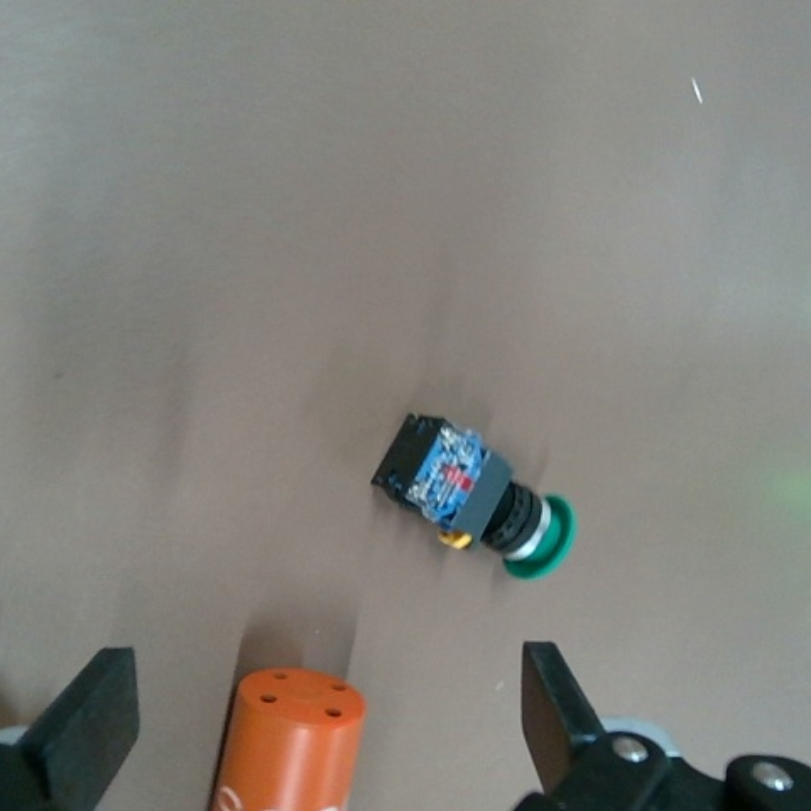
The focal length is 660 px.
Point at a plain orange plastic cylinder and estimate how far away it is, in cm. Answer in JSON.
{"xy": [288, 737], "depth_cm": 20.8}
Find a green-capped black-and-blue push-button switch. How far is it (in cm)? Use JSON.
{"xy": [473, 494], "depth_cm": 24.5}
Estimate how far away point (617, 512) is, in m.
0.318
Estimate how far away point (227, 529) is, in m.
0.231
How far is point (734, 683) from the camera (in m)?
0.370
